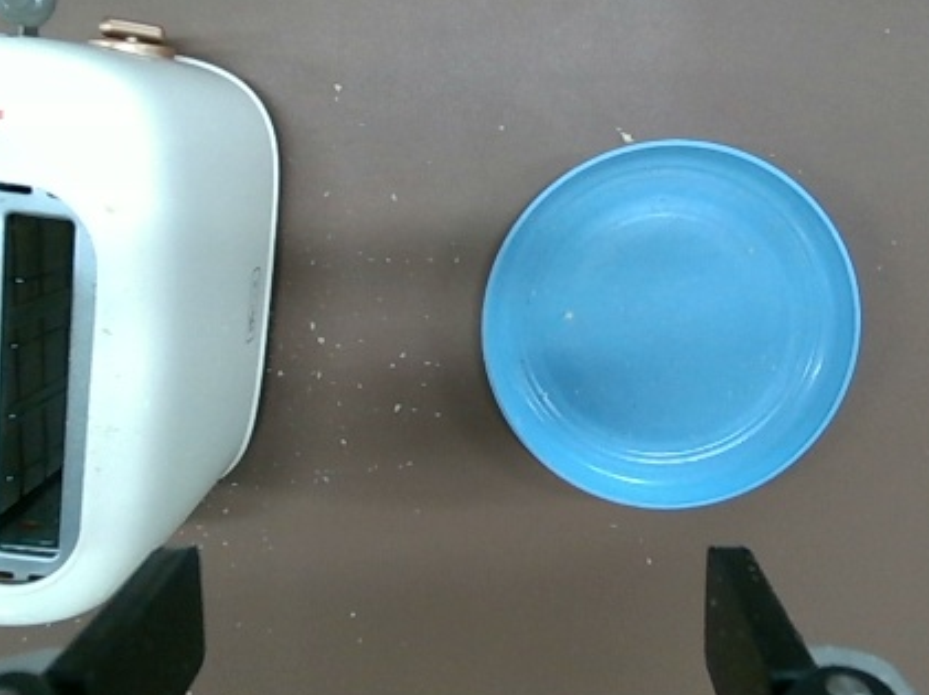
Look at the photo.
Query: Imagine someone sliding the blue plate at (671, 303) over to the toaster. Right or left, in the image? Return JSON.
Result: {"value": "left"}
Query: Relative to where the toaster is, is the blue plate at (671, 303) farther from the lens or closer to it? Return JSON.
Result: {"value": "farther"}
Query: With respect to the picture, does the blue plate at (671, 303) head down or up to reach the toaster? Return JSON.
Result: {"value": "up"}
